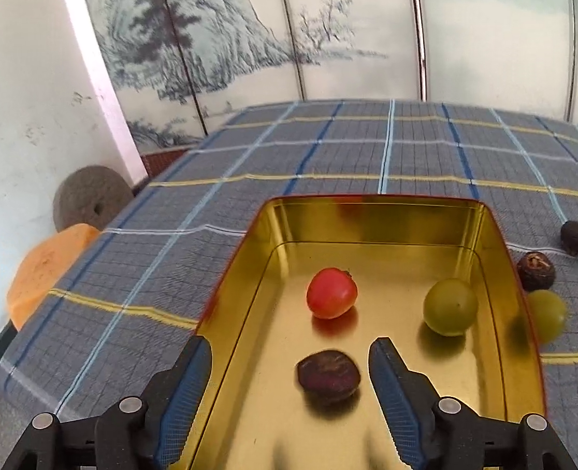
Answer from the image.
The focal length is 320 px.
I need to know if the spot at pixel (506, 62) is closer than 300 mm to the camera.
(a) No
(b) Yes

a

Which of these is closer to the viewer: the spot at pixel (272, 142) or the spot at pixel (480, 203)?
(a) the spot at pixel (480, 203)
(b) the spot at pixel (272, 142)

a

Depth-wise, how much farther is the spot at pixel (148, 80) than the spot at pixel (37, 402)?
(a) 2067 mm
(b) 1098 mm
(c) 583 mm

b

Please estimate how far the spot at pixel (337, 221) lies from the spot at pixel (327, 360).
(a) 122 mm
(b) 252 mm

a

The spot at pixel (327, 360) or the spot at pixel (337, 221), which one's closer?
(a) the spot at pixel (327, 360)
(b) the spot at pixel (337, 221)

a

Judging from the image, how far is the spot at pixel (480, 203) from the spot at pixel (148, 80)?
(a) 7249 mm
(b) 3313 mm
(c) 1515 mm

c

